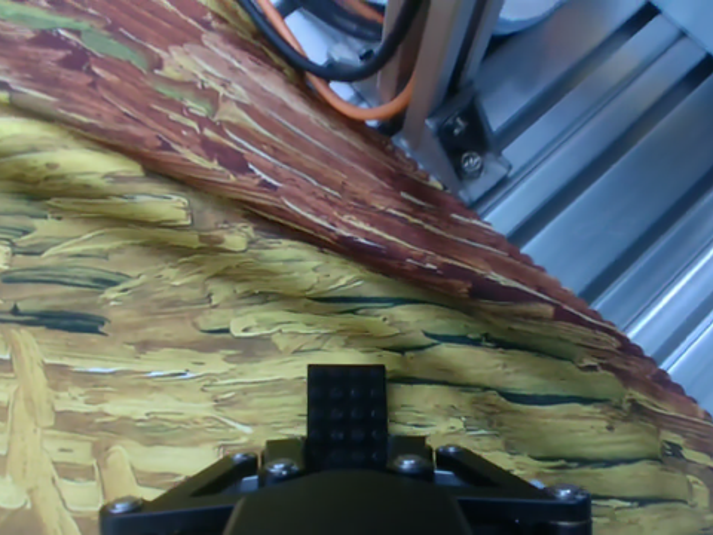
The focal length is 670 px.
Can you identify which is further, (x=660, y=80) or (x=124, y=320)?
(x=660, y=80)

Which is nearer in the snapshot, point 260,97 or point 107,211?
point 107,211

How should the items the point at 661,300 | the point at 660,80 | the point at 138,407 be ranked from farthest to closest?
the point at 660,80
the point at 661,300
the point at 138,407

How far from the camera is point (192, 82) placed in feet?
0.990

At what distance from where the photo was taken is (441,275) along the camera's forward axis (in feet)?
0.927

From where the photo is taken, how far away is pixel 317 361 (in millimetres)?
275

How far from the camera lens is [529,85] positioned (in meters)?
0.314

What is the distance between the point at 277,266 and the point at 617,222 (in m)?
0.153

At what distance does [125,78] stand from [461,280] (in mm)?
174

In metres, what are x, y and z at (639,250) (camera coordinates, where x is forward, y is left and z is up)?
(0.296, -0.125, 0.008)

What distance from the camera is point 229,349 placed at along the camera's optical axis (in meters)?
0.275

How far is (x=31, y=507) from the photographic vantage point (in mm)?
258

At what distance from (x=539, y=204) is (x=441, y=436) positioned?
11.1 cm

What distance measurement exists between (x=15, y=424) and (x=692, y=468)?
27.0cm

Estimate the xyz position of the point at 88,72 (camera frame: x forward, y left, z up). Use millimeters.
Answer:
(300, 120, 87)

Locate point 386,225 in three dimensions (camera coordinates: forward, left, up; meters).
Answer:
(0.289, -0.013, 0.018)

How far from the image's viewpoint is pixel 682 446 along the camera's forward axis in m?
0.275

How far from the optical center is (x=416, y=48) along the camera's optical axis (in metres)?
0.239

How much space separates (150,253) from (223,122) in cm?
6.8

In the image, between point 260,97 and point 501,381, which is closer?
point 501,381

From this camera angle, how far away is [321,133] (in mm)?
297

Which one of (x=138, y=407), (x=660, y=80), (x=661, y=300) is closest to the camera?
(x=138, y=407)

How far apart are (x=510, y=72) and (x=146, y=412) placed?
0.221 metres
